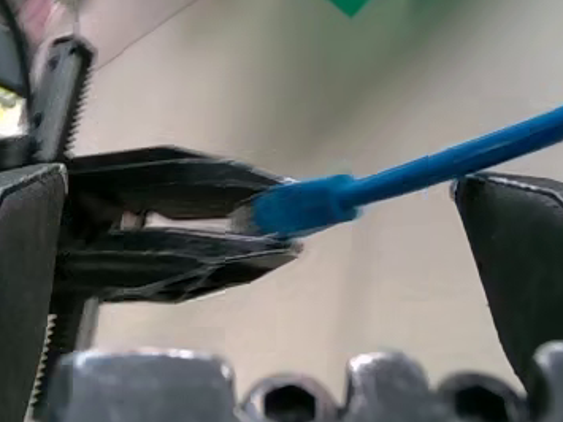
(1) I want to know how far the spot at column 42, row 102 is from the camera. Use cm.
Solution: It's 17.5 cm away.
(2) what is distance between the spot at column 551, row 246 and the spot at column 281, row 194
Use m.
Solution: About 0.060 m apart.
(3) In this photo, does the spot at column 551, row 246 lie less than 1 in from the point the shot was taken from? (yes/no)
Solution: no
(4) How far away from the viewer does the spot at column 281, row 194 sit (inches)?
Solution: 5.1 in from the camera.
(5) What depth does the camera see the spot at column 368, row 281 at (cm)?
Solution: The spot at column 368, row 281 sits about 22.7 cm away.
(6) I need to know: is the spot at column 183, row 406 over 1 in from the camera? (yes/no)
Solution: yes
